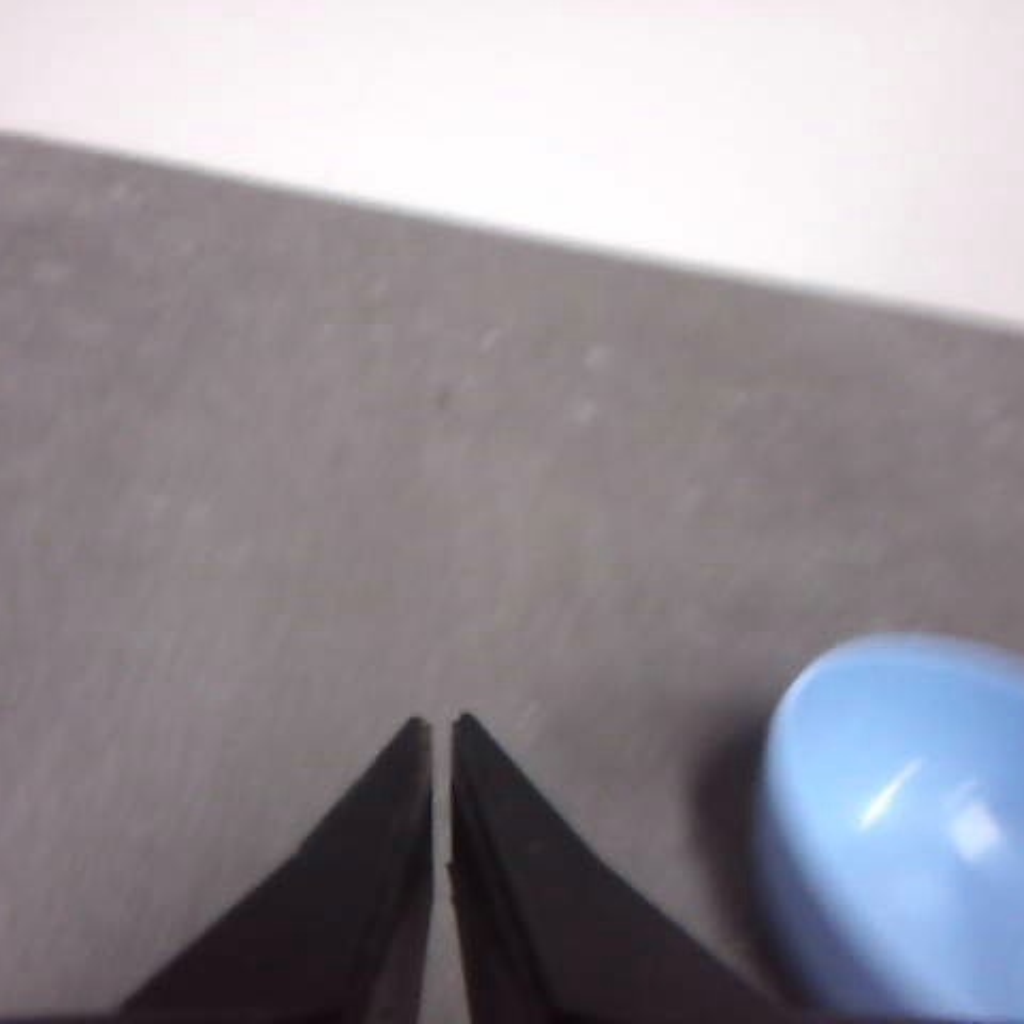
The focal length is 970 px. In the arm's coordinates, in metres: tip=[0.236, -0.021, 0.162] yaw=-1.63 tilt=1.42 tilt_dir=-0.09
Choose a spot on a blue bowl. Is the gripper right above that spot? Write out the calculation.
Blue bowl: at (939, 833)
Going straight down, the gripper lands: below the picture
Offset right in the picture: about 0.177 m
Offset up in the picture: about 0.120 m
Picture right, in the arm's axes = (cos(yaw), sin(yaw)) = (cos(-1.63), sin(-1.63)) = (-0.059, -0.998)
Picture up, in the arm's axes = (-sin(yaw), cos(yaw)) = (0.998, -0.059)
Move = offset right * picture right + offset up * picture up = 0.177 * (-0.059, -0.998) + 0.120 * (0.998, -0.059) = (0.109, -0.184) m
New position = tip + move = (0.236, -0.021) + (0.109, -0.184) = (0.345, -0.205) m
Length of the move = sqrt(0.109^2 + (-0.184)^2) = 0.214 m
Lined up (within 0.02 m)? 0.214 >= 0.02, so no
